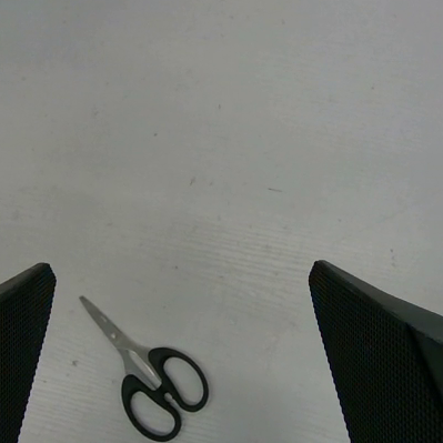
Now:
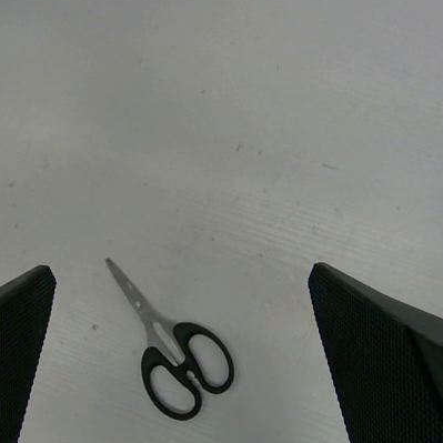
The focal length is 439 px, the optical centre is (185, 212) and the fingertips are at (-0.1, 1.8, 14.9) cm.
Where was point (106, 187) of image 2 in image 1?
[74, 229]
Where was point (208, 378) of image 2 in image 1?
[184, 397]
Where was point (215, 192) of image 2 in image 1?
[175, 224]
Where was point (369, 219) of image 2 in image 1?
[315, 233]
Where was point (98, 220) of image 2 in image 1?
[69, 260]
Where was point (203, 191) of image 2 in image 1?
[164, 224]
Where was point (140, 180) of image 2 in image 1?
[105, 219]
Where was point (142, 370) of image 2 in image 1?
[123, 398]
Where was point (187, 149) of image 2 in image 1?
[145, 187]
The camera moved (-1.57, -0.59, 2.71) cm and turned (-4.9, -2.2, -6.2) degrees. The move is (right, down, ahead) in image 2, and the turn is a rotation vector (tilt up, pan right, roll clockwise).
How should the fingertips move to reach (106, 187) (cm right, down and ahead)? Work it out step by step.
Same point in image 1: (74, 229)
Lens distortion: small
Without the rotation = (74, 229) rotated by (4.9, 2.2, 6.2) degrees = (92, 180)
Disparity in x = 92 − 106 = -14 px
Pixels from centre = 92 − 185 = -93 px
Depth = (focal length × move right − pixels from centre × move ahead) ÷ disparity = (439 × (-1.57) − (-93) × 2.71) ÷ (-14) = (-689.23 − (-252.03)) ÷ (-14) = -437.2 ÷ (-14) = 31.2 cm
Right of the camera = (x − centre x) × depth ÷ focal length = (106 − 185) × 31.2 ÷ 439 = -5.6 cm
Down from the camera = (y − centre y) × depth ÷ focal length = (187 − 212) × 31.2 ÷ 439 = -1.8 cm
From the fingertips = (right, down, depth) − fingertips = (-5.6, -1.8, 31.2) − (-0.1, 1.8, 14.9) = (-5.5, -3.6, 16.3) cm
Is that point where the fingertips would close? no
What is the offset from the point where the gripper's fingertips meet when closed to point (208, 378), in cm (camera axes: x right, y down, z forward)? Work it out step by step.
Same point in image 1: (184, 397)
Lens distortion: small
Without the rotation = (184, 397) rotated by (4.9, 2.2, 6.2) degrees = (183, 354)
Disparity in x = 183 − 208 = -25 px
Pixels from centre = 183 − 185 = -2 px
Depth = (focal length × move right − pixels from centre × move ahead) ÷ disparity = (439 × (-1.57) − (-2) × 2.71) ÷ (-25) = (-689.23 − (-5.42)) ÷ (-25) = -683.81 ÷ (-25) = 27.4 cm
Right of the camera = (x − centre x) × depth ÷ focal length = (208 − 185) × 27.4 ÷ 439 = 1.4 cm
Down from the camera = (y − centre y) × depth ÷ focal length = (378 − 212) × 27.4 ÷ 439 = 10.4 cm
From the fingertips = (right, down, depth) − fingertips = (1.4, 10.4, 27.4) − (-0.1, 1.8, 14.9) = (1.5, 8.6, 12.5) cm
Is that point where the fingertips would close? no
